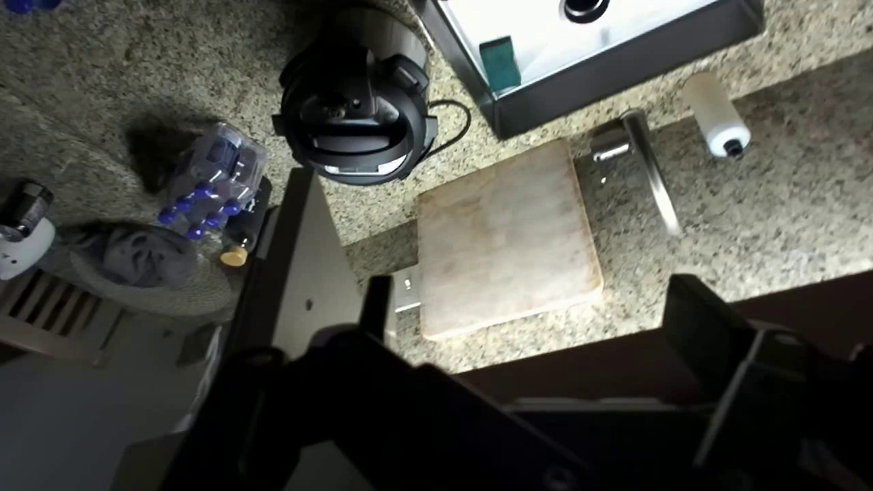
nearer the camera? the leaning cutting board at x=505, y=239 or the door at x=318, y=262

the door

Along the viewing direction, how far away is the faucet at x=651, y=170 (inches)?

28.8 inches

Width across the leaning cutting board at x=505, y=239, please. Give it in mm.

374 millimeters

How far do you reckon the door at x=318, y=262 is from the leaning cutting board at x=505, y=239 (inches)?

27.4 inches

